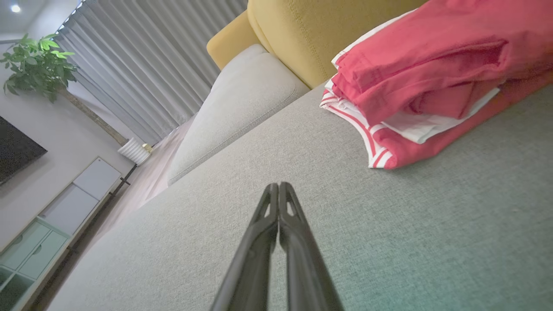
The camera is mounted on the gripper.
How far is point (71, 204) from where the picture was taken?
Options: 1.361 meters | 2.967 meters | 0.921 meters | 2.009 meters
2.009 meters

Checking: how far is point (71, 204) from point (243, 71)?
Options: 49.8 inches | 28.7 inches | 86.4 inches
86.4 inches

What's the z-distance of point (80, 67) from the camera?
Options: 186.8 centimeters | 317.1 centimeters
317.1 centimeters

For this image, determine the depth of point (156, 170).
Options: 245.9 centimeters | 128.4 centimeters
245.9 centimeters

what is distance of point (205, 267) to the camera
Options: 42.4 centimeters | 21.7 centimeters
21.7 centimeters

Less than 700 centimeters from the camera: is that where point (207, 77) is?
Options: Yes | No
Yes

